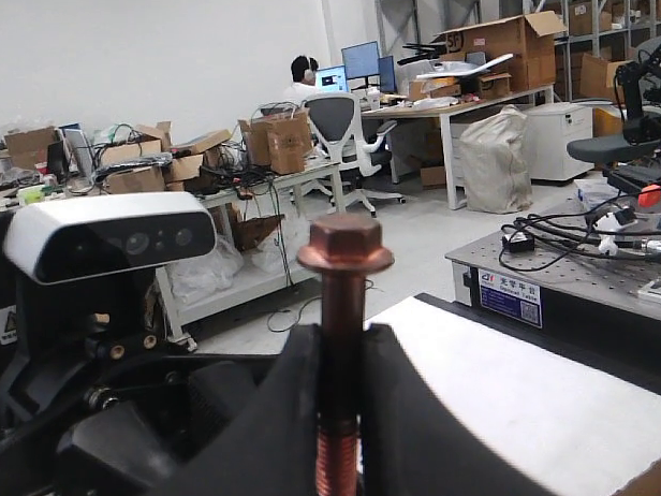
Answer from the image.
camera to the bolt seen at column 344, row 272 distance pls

The bolt seen at column 344, row 272 sits 98 mm from the camera.

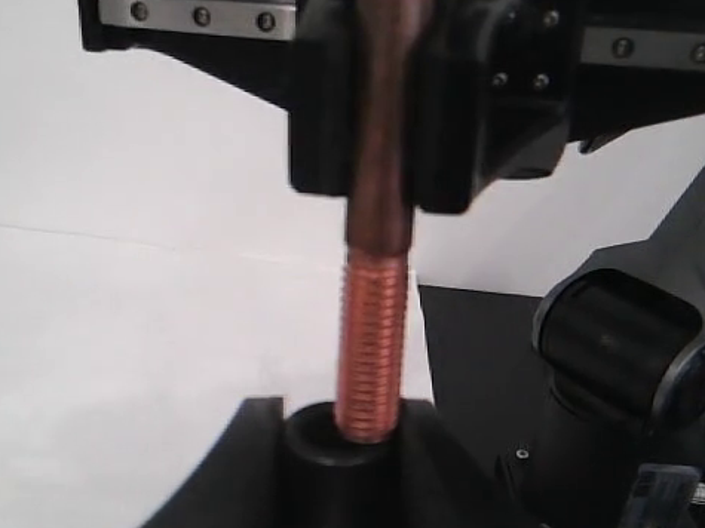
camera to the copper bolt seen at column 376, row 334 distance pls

The copper bolt seen at column 376, row 334 sits 95 mm from the camera.

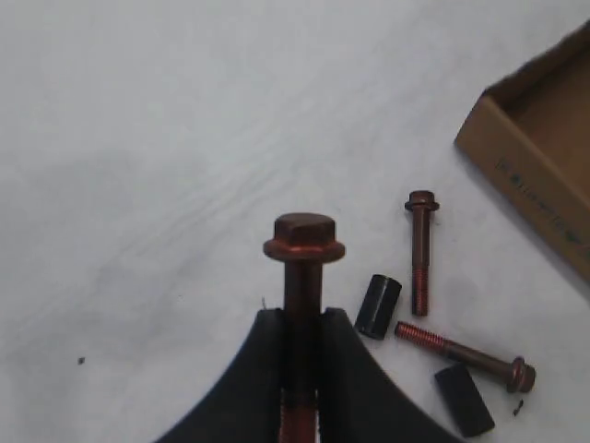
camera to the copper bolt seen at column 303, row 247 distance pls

The copper bolt seen at column 303, row 247 sits 97 mm from the camera.

